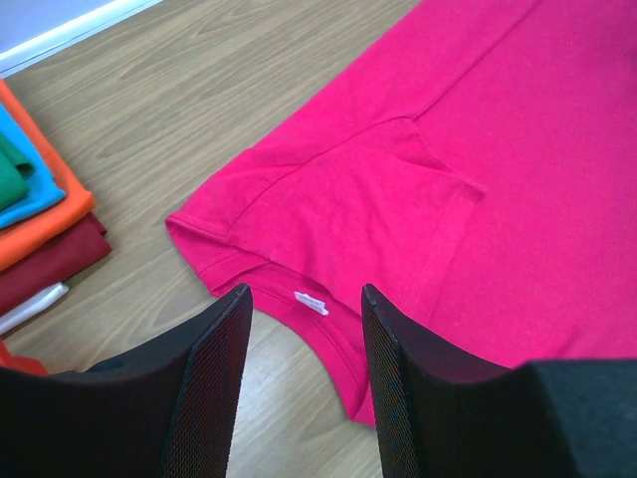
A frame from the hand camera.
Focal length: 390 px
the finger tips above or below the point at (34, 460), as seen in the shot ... above
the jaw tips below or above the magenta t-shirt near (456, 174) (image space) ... below
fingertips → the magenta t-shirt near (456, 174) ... 27.1 cm
